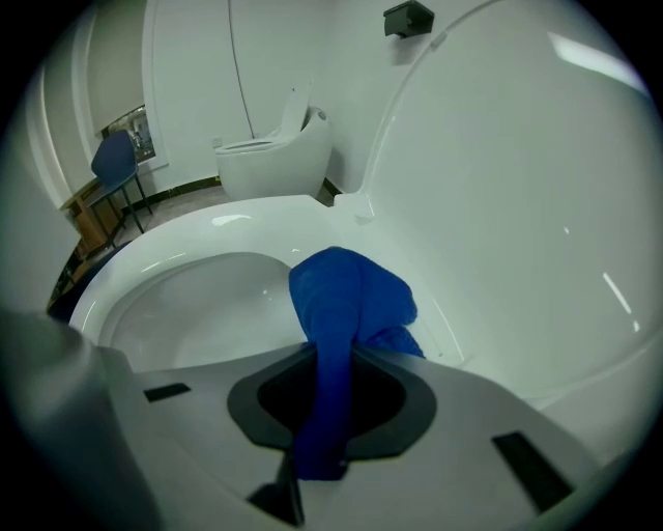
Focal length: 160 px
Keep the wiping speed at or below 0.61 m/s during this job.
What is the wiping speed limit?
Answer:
The wiping speed limit is 0.61 m/s.
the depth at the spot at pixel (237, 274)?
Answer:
Around 9.0 in.
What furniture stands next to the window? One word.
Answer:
Chair
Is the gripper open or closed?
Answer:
Closed on something
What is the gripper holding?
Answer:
The gripper is holding a blue cloth.
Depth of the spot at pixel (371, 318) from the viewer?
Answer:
Around 4.1 in.
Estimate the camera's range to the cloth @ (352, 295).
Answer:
Around 4.3 in.
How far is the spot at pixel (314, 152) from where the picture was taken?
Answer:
Around 28.6 in.
